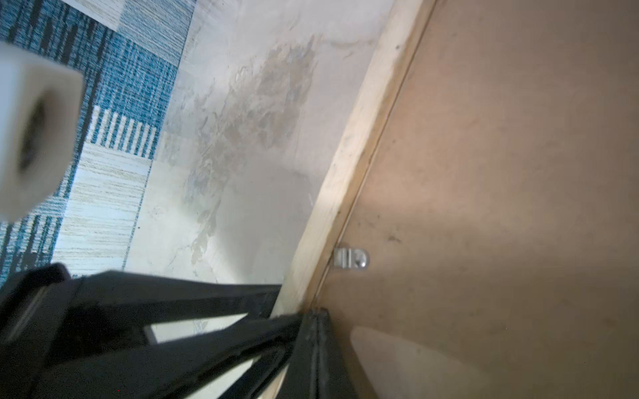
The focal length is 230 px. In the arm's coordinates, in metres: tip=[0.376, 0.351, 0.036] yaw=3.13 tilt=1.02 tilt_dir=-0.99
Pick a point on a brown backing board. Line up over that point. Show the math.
Brown backing board: at (493, 222)
Spot straight below the gripper: (329, 321)
Offset right in the picture ≈ 0.067 m
Offset up in the picture ≈ 0.032 m
Picture right, in the arm's axes = (cos(yaw), sin(yaw)) = (cos(3.13), sin(3.13)) = (-1.000, 0.012)
Picture up, in the arm's axes = (-sin(yaw), cos(yaw)) = (-0.012, -1.000)
Move = offset right × picture right + offset up × picture up = 0.067 × (-1.000, 0.012) + 0.032 × (-0.012, -1.000) = (-0.067, -0.031) m
Target = tip + move = (0.376, 0.351) + (-0.067, -0.031) = (0.309, 0.320) m
Length of the move = √((-0.067)² + (-0.031)²) = 0.074 m
Lined up already (within 0.02 m)? 0.074 ≥ 0.02, so no
